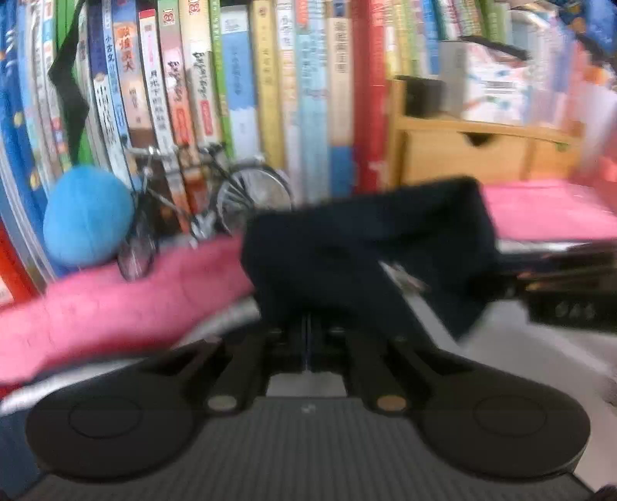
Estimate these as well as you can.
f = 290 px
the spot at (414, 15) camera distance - 233 millimeters
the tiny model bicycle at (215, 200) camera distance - 225 millimeters
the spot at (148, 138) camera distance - 198 millimeters
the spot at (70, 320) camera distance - 161 millimeters
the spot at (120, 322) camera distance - 165 millimeters
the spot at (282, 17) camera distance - 187 millimeters
